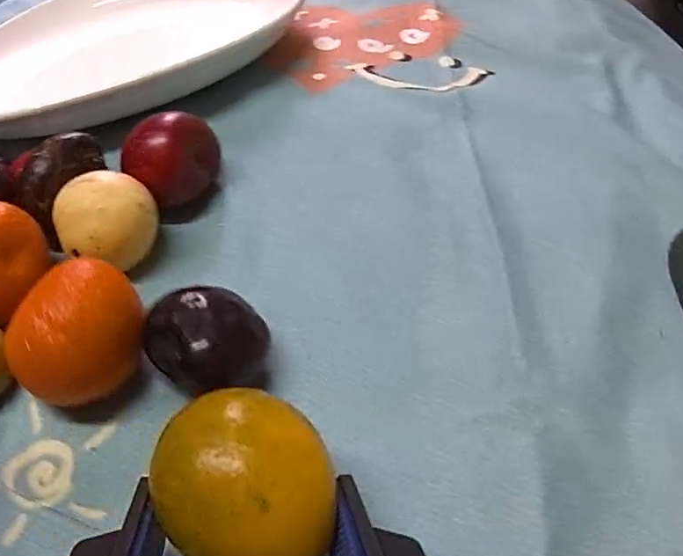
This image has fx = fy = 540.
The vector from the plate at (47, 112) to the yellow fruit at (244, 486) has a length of 8.3in.
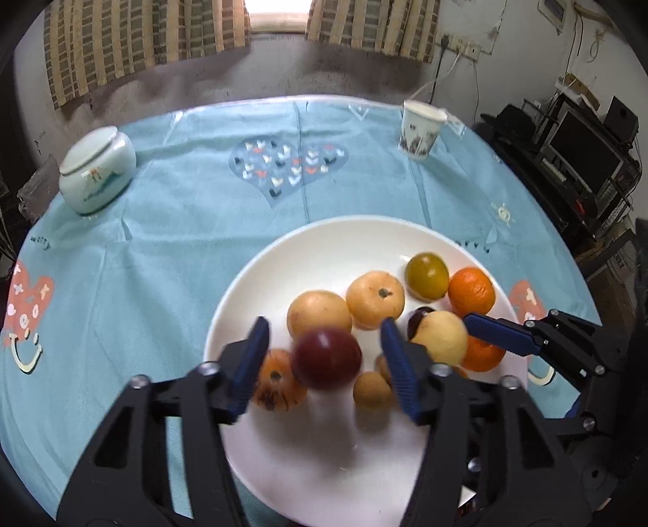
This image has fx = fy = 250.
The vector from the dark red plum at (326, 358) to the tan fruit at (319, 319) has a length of 1.6in.
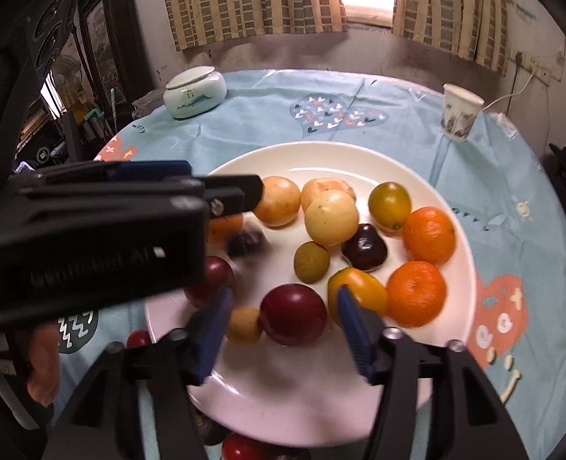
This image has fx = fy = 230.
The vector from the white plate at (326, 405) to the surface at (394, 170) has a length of 8.0in.
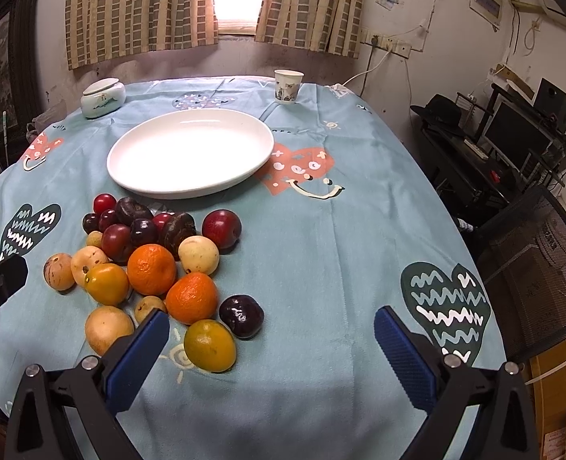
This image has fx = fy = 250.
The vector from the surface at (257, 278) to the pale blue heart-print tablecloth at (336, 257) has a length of 3.4in.
